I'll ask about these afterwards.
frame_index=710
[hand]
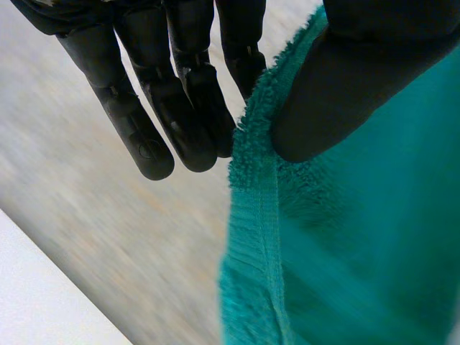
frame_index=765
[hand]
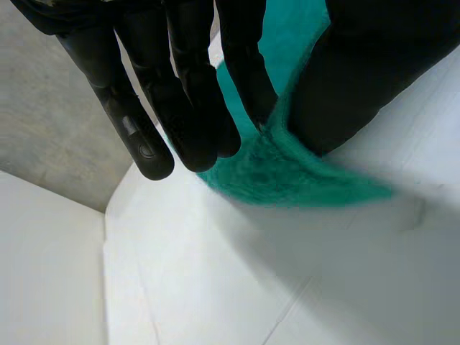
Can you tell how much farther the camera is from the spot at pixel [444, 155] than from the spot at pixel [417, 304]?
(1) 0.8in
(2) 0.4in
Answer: (1)
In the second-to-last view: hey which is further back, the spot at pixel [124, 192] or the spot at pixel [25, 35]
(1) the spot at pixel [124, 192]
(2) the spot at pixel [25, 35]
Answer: (2)
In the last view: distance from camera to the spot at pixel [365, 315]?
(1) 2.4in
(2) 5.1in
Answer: (2)
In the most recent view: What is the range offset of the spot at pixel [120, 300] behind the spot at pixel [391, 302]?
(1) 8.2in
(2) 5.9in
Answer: (1)
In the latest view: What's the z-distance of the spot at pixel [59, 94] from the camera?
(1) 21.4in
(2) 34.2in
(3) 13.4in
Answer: (1)
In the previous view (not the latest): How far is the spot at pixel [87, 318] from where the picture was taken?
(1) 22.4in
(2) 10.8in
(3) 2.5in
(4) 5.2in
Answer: (1)
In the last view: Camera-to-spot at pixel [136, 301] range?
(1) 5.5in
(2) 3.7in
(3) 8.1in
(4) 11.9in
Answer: (4)
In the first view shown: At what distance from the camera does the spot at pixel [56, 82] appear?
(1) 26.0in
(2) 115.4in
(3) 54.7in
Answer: (1)
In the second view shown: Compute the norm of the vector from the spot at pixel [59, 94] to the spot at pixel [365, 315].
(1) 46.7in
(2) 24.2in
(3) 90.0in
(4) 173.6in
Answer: (2)
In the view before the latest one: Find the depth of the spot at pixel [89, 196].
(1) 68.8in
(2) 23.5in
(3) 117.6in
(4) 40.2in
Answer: (2)
